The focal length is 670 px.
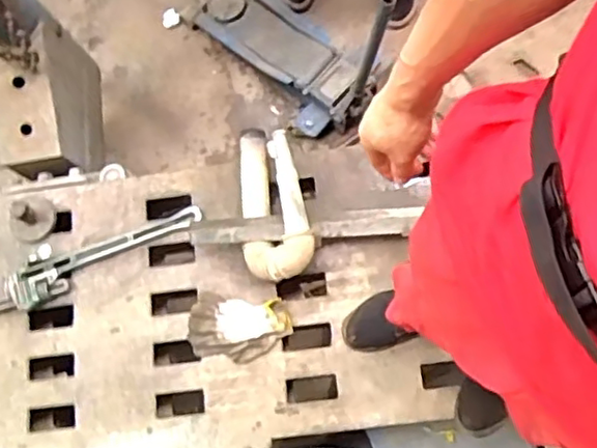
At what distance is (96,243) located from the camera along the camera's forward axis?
152.5 centimetres

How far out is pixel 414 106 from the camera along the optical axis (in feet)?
1.970

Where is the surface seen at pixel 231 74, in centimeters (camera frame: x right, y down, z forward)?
(-21.4, -48.1, 214.9)

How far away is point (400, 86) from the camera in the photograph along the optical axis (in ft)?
1.900

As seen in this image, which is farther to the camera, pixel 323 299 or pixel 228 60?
pixel 228 60

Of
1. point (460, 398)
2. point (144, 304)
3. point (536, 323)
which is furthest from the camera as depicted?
point (144, 304)

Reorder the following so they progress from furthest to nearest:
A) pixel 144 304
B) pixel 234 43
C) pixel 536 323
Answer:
pixel 234 43, pixel 144 304, pixel 536 323

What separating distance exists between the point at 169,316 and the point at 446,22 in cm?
112.5

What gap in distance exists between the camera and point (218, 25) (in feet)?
7.081

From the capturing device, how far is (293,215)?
1.359 meters

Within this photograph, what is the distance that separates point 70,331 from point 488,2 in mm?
1270

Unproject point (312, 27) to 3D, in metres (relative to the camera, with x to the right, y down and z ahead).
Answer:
(0.045, -0.632, 2.144)

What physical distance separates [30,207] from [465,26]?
126.6 centimetres

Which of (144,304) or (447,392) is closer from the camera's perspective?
(447,392)

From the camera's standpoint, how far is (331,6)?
2179 millimetres

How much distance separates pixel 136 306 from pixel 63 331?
0.171 metres

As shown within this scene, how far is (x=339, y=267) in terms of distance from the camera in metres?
1.442

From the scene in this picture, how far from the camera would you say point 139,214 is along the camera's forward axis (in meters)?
1.524

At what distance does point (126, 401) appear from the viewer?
4.730 feet

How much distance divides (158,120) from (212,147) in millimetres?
190

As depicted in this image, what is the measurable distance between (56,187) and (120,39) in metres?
0.773

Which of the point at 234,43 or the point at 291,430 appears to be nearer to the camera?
the point at 291,430

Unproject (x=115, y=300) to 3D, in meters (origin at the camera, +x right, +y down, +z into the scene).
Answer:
(-0.406, 0.169, 1.495)
